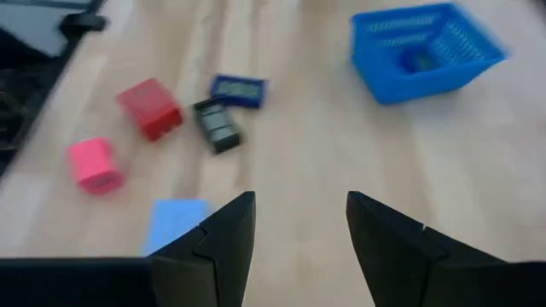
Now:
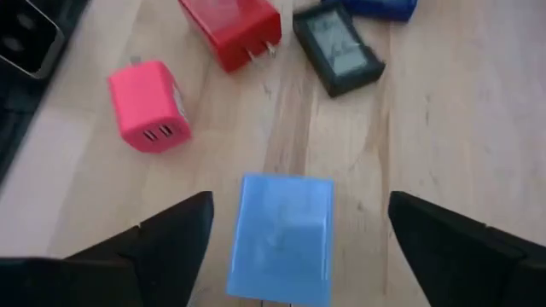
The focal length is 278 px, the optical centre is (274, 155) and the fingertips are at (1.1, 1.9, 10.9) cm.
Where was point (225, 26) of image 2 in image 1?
[147, 115]
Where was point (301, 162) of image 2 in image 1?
[195, 193]
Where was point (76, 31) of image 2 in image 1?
[39, 118]
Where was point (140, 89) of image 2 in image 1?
[90, 156]
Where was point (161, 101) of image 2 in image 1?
[104, 162]
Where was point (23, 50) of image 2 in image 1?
[6, 130]
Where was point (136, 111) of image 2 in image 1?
[88, 168]
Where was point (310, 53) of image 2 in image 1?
[203, 128]
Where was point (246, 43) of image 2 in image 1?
[160, 125]
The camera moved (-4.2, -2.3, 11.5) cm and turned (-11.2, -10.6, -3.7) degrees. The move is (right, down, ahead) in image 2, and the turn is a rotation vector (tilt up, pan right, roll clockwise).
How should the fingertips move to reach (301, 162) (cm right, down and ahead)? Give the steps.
Same point in image 1: (195, 193)
Lens distortion: small
Without the rotation = (195, 193) rotated by (11.2, 10.6, 3.7) degrees = (248, 135)
Parallax in x = 248 - 301 = -53 px
Pixels from centre = 248 - 274 = -26 px
Depth = (focal length * move right - pixels from centre * move ahead) / parallax = (278 * (-4.2) - (-26) * 11.5) / (-53) = (-1167.6 - (-299)) / (-53) = -868.6 / (-53) = 16.4 cm
Right of the camera = (x - centre x) * depth / focal length = (301 - 274) * 16.4 / 278 = 1.6 cm
Down from the camera = (y - centre y) * depth / focal length = (162 - 155) * 16.4 / 278 = 0.4 cm
Offset = (right, down, depth) - fingertips = (1.6, 0.4, 16.4) - (1.1, 1.9, 10.9) = (0.5, -1.5, 5.5) cm
Between the fingers? no
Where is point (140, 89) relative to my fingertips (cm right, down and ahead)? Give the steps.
Same point in image 1: (90, 156)
Lens distortion: small, but the point shifts too little to triangulate reliably
Estimated depth ≈ 14.4 cm
Right of the camera = (x - centre x) * depth / focal length = (140 - 274) * 14.4 / 278 = -6.9 cm
Down from the camera = (y - centre y) * depth / focal length = (89 - 155) * 14.4 / 278 = -3.4 cm
Offset = (right, down, depth) - fingertips = (-6.9, -3.4, 14.4) - (1.1, 1.9, 10.9) = (-8.0, -5.3, 3.5) cm
Between the fingers? no
